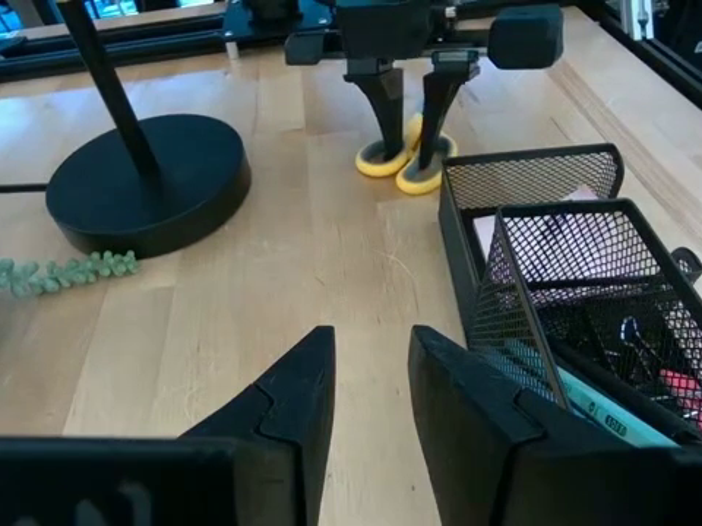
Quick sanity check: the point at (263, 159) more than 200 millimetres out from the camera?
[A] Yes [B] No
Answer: [A]
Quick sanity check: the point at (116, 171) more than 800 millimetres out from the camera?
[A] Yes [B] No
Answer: [B]
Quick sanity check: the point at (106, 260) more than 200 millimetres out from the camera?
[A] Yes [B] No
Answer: [A]
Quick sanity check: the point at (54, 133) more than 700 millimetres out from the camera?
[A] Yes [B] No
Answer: [B]
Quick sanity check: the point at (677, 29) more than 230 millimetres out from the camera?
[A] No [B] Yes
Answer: [B]
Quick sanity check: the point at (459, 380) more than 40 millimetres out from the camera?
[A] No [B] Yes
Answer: [B]
